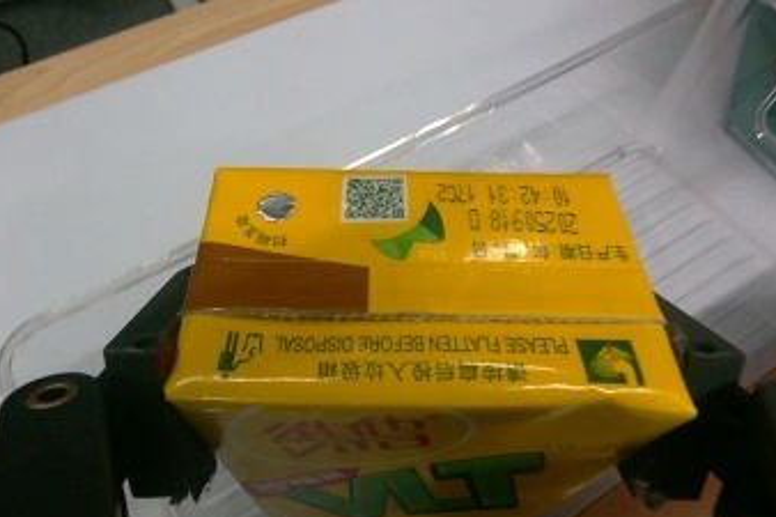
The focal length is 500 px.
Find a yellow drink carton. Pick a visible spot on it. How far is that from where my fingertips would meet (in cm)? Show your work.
Where the fingertips would meet: pixel (396, 305), depth ≈ 11.2 cm
Yellow drink carton: pixel (428, 371), depth ≈ 6.5 cm
Ahead = object depth - fingertip depth = 6.5 - 11.2 = -4.7 cm
Right of the fingertips ≈ 0.0 cm
Down from the fingertips ≈ 0.6 cm
Distance = √(ahead² + right² + down²) = √((-4.7)² + 0.0² + 0.6²) = 4.7 cm
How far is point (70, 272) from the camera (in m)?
0.219
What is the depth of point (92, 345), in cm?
20.0
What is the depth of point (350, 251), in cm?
7.5
